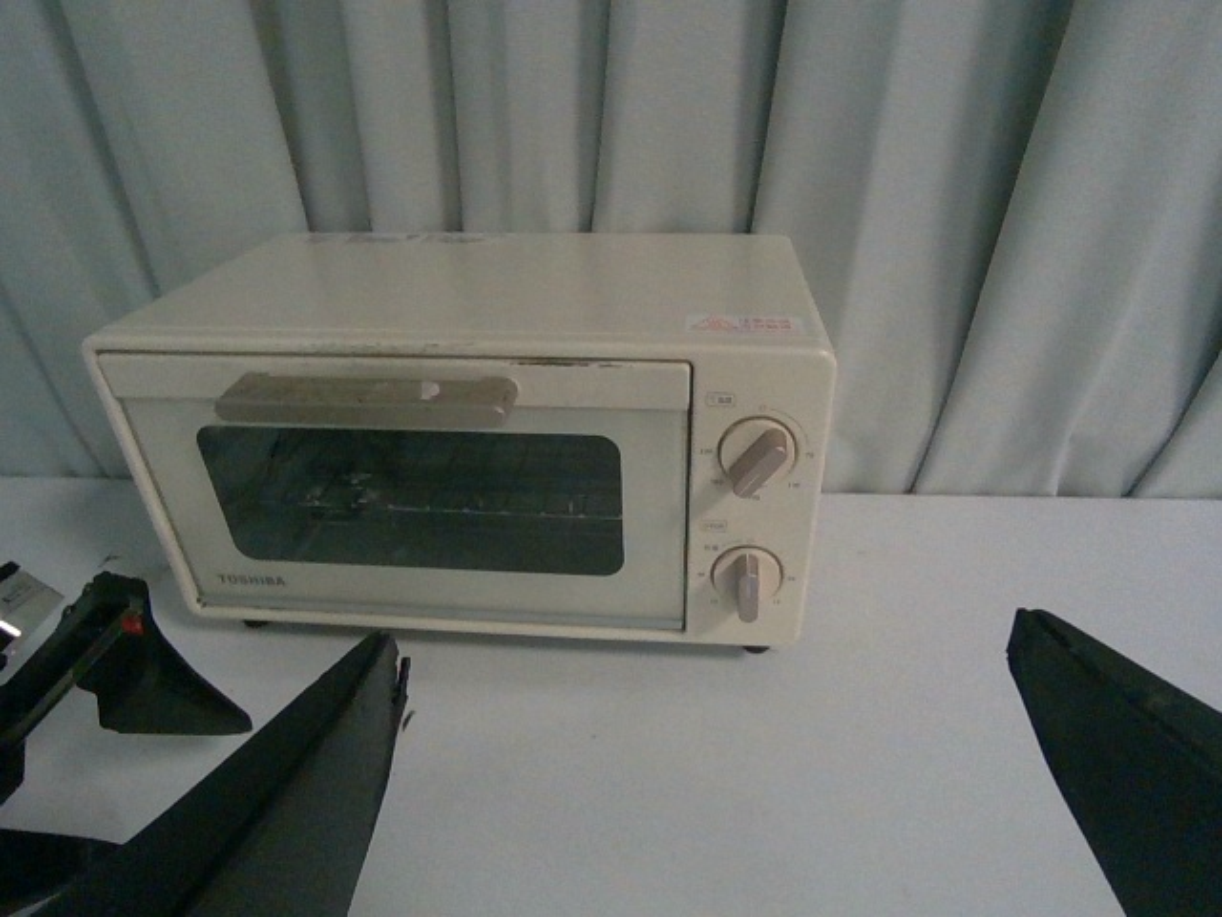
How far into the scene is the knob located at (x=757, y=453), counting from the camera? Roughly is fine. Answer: Around 0.35 m.
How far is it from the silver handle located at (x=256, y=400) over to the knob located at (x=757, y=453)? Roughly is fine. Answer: Around 0.23 m.
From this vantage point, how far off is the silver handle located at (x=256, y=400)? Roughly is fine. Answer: Around 0.35 m.
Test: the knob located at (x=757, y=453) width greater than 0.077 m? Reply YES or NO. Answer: NO.
